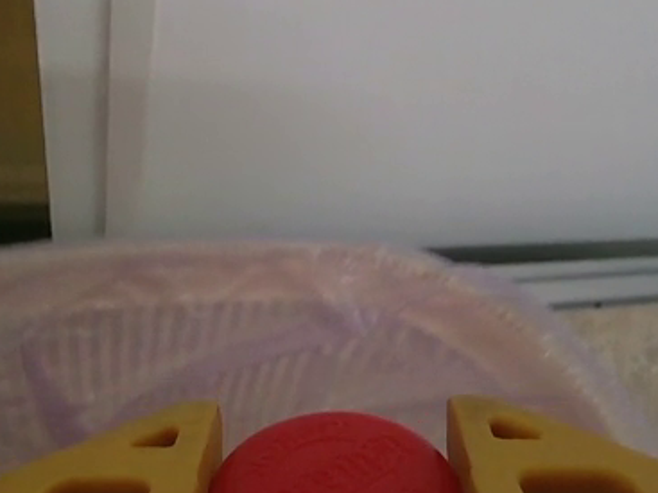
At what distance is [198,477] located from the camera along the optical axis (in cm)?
7.4

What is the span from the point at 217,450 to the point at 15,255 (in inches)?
4.05

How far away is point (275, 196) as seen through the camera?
1.806 ft

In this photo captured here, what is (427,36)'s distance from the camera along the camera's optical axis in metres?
0.439

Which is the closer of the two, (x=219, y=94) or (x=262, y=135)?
(x=219, y=94)

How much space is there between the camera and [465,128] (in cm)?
52.2

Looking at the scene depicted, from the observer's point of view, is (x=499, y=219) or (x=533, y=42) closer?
(x=533, y=42)

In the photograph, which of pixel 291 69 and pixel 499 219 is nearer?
pixel 291 69

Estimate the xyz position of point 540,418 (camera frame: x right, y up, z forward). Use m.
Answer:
(0.025, -0.020, 0.085)

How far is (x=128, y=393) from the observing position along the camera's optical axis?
194 mm

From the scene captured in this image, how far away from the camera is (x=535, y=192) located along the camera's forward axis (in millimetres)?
615

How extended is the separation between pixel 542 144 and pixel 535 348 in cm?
41.0

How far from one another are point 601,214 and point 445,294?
53.4 cm

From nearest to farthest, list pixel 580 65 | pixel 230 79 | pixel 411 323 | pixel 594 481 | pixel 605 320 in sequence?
pixel 594 481, pixel 411 323, pixel 230 79, pixel 580 65, pixel 605 320

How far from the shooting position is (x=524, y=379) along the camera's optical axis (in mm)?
182

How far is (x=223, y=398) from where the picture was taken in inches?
7.93

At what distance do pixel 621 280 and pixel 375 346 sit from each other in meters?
0.514

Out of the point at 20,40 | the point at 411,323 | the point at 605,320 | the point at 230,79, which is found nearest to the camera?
the point at 411,323

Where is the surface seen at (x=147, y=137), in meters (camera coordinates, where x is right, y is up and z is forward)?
(-0.123, 0.075, 0.471)

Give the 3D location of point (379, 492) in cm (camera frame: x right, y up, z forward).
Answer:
(0.6, -2.7, 8.0)

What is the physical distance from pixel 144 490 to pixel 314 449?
2.1cm

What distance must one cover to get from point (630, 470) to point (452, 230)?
1.886 feet

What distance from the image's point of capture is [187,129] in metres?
0.472
